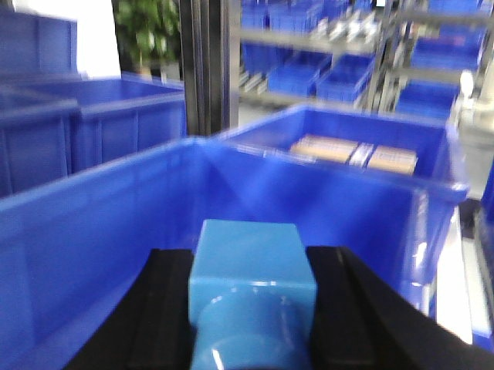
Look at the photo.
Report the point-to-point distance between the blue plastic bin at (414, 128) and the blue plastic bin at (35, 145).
28.3 inches.
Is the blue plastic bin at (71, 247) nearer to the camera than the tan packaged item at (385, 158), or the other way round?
The blue plastic bin.
